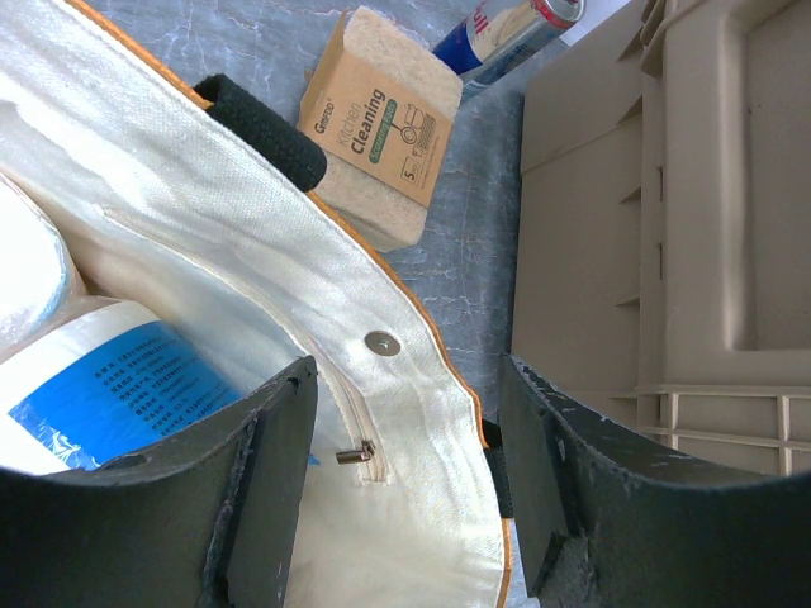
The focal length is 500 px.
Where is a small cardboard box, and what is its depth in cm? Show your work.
Location: (368, 119)
Endpoints: (315, 71), (445, 145)
Size in the image = sqrt((445 - 315)^2 + (145 - 71)^2) = 150 px
Real size ≈ 10.4 cm
Distance from the camera = focal length * real size / size in the image = 500 * 10.4 / 150 = 34.7 cm
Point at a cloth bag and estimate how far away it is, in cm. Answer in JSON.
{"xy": [175, 221], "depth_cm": 14.6}
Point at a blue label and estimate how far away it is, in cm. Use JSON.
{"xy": [142, 386], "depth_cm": 18.2}
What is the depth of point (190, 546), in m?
0.064
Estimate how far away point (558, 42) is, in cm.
53.5
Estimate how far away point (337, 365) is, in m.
0.208
